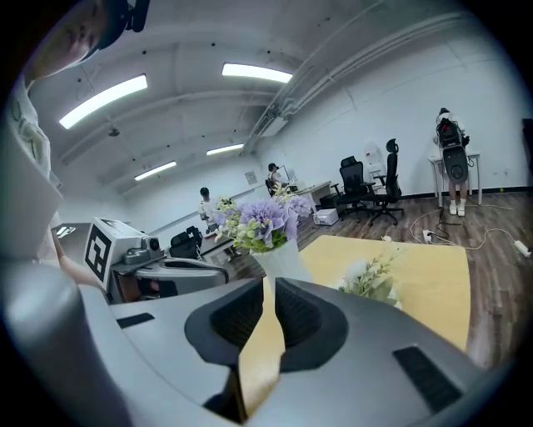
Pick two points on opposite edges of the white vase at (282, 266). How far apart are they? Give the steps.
Physical span: about 6.8 cm
Opposite edges: (266, 273), (301, 260)
Apparent span = sqrt((301 - 266)^2 + (273 - 260)^2) = 37 px
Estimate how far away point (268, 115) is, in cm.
311.3
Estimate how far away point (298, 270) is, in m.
0.21
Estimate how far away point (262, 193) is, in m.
6.10
